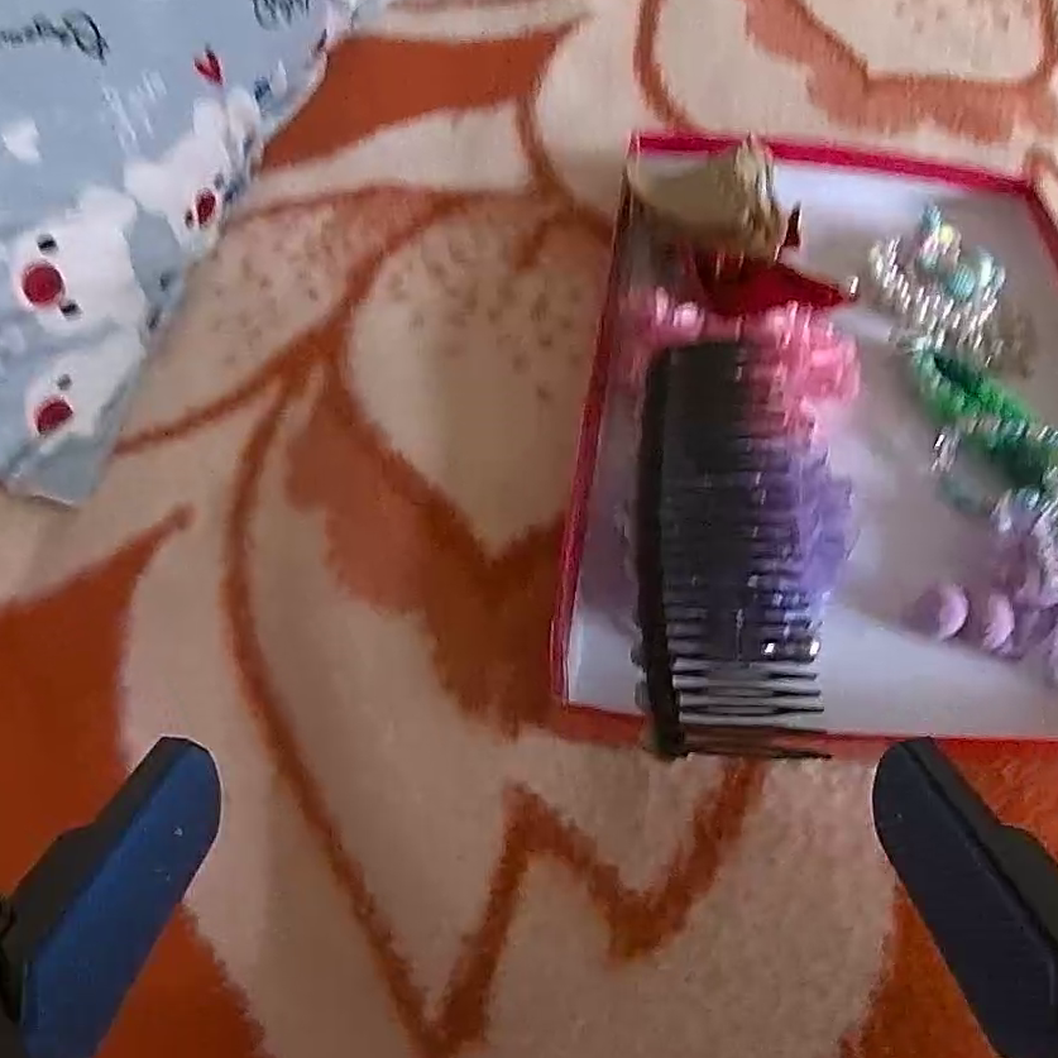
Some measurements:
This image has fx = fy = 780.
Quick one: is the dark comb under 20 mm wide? no
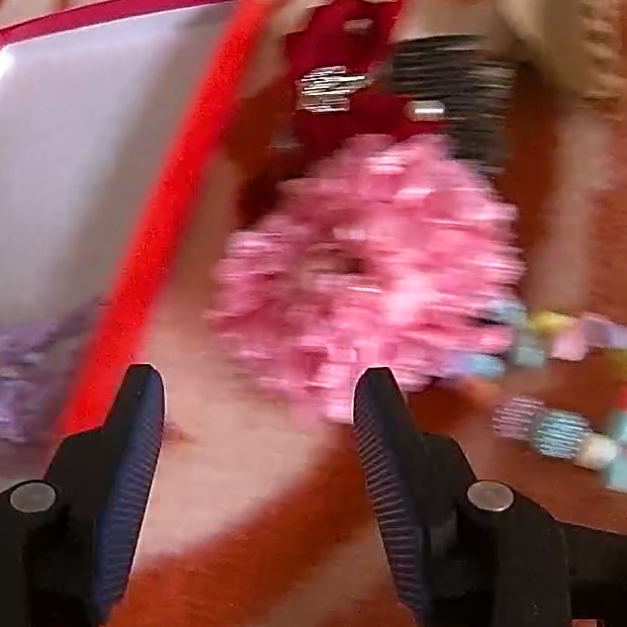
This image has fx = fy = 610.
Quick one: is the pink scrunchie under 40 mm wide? no
